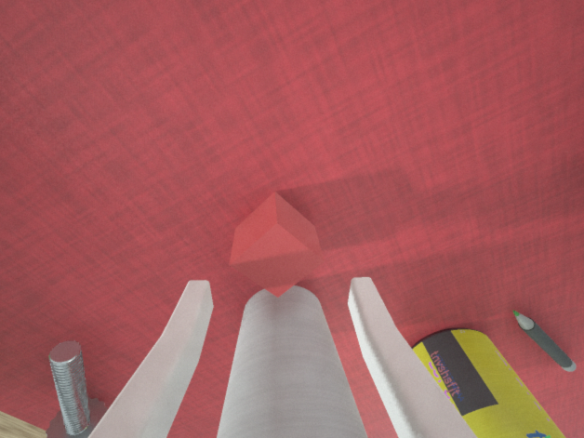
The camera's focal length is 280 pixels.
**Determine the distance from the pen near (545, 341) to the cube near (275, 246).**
24.4cm

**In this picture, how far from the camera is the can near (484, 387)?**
18.2cm

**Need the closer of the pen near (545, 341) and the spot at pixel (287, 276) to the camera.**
the spot at pixel (287, 276)

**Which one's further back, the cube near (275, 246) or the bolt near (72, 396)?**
the bolt

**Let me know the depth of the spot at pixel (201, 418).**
26.3cm

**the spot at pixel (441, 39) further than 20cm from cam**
no

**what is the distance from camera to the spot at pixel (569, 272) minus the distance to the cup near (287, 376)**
7.5cm

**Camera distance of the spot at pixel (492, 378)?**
18.6cm

